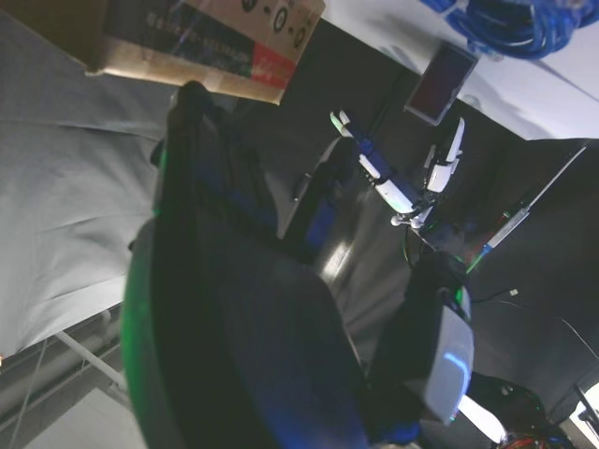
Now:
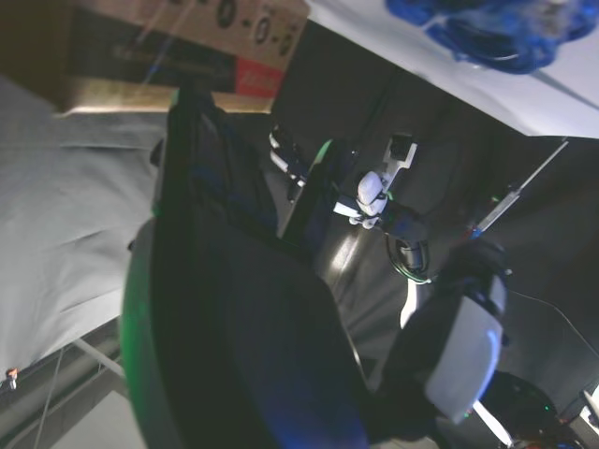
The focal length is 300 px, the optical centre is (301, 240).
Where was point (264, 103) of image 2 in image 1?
[275, 93]
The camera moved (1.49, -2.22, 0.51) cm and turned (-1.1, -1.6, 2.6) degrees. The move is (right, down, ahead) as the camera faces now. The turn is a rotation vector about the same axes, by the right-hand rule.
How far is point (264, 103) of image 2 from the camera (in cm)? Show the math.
In image 1: (275, 93)
Lens distortion: small
Corrected for the turn = (275, 93) rotated by (1.1, 1.6, -2.6) degrees = (276, 87)
Parallax in y = 87 - 103 = -16 px
Pixels from centre = 87 - 240 = -153 px
Depth = (focal length · move down - pixels from centre · move ahead) / parallax = (300 · (-2.22) - (-153) · 0.51) / (-16) = (-666 - (-78.03)) / (-16) = -587.97 / (-16) = 36.7 cm
